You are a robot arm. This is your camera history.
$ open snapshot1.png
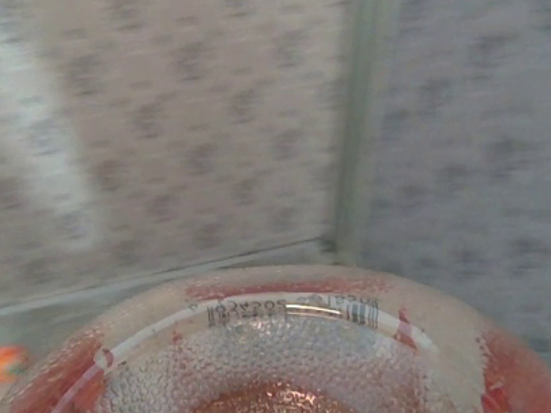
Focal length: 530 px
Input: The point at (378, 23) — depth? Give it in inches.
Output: It's roughly 23.6 inches from the lens.
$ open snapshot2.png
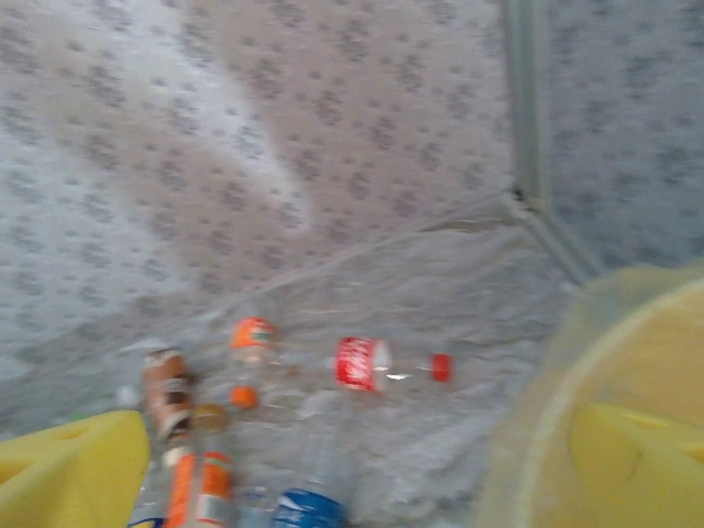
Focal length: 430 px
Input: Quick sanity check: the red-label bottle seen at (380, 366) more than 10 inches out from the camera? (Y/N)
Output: Y
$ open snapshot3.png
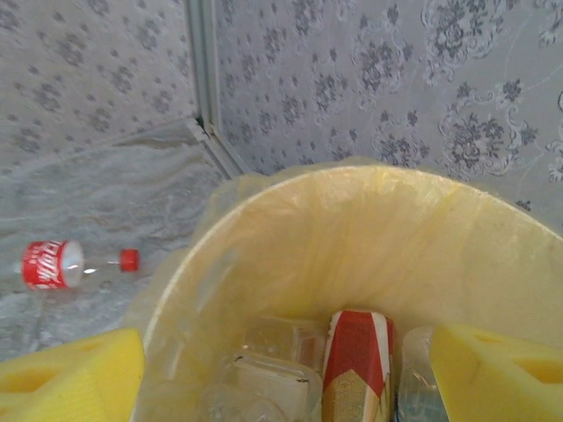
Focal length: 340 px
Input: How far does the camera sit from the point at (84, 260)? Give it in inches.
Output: The point at (84, 260) sits about 19.0 inches away.
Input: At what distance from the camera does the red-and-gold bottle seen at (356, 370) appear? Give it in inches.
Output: 12.3 inches from the camera.
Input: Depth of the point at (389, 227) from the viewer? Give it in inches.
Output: Approximately 10.3 inches.
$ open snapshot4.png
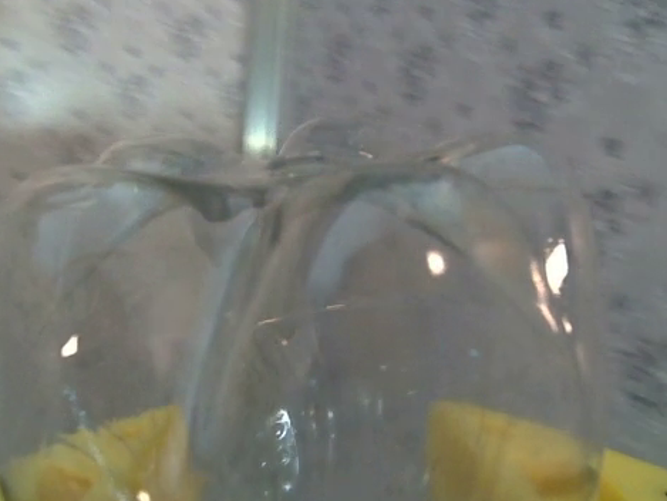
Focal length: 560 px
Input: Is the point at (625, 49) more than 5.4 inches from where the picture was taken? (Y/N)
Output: Y
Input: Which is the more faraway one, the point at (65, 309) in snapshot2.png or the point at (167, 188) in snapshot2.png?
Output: The point at (65, 309) in snapshot2.png is more distant.
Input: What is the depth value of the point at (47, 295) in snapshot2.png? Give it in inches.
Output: 26.3 inches.
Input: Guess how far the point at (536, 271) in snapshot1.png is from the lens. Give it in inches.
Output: Close to 17.3 inches.
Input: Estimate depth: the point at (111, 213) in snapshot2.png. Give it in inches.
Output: Approximately 23.6 inches.
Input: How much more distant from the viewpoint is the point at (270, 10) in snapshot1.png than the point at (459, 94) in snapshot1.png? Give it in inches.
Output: by 3.5 inches
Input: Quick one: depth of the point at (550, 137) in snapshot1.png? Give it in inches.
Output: Depth: 15.9 inches.
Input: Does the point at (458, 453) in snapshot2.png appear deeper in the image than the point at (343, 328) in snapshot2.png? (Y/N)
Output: N
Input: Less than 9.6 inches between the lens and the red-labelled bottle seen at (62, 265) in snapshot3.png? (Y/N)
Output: N
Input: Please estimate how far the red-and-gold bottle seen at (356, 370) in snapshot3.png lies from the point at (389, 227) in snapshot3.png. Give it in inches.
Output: Best guess: 5.6 inches.
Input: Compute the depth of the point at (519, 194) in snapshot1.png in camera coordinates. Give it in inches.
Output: Somewhere near 17.6 inches.
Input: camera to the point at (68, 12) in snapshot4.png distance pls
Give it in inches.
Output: Maybe 20.1 inches.
